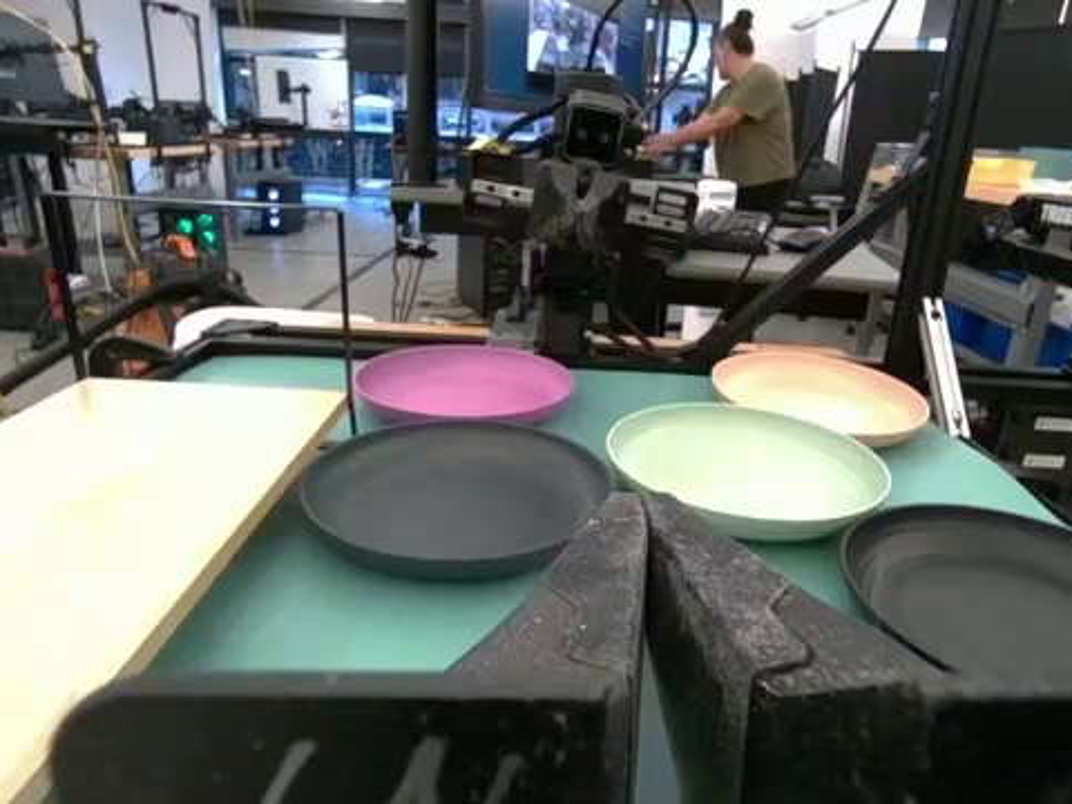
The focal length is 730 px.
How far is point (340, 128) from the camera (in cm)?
477.6
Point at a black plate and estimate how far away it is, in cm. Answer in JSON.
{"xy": [999, 590], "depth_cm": 41.1}
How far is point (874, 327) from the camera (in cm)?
100.1
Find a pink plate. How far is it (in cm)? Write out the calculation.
Pixel: (472, 383)
Opposite edges: (356, 382), (572, 386)
Apparent size = √((572 - 356)² + (386 - 382)²) = 216 px
Actual size ≈ 18.9 cm
Depth = focal length × actual size / apparent size = 730 × 18.9 / 216 = 63.9 cm
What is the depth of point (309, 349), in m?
0.732
